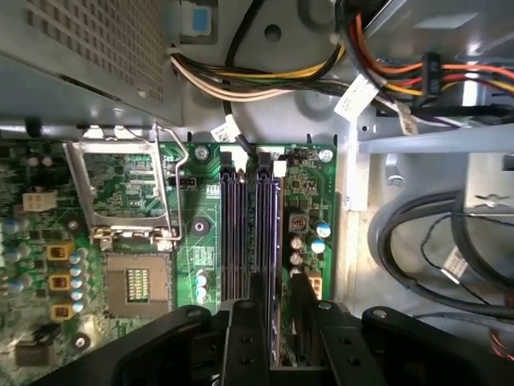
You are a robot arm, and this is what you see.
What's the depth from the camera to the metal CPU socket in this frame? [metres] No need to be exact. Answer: 0.19 m
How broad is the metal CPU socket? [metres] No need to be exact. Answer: 0.04 m
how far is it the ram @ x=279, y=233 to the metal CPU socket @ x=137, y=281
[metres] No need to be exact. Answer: 0.09 m
